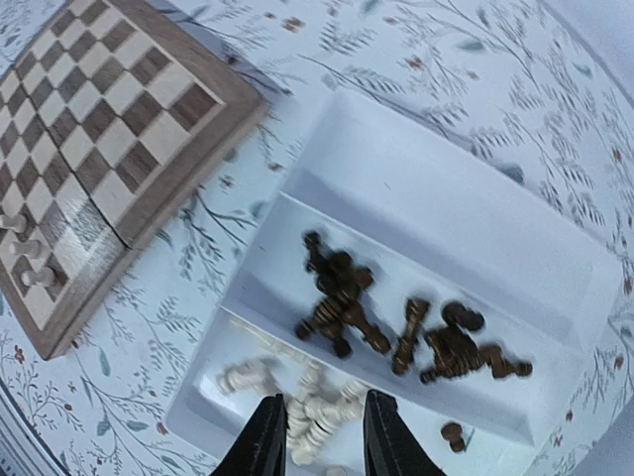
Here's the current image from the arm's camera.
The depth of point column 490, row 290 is 9 inches.
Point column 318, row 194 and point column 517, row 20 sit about 11 inches from each other.
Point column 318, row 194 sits 9 inches from the camera.
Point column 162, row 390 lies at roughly 9 inches from the camera.
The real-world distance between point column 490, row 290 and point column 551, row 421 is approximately 5 inches.
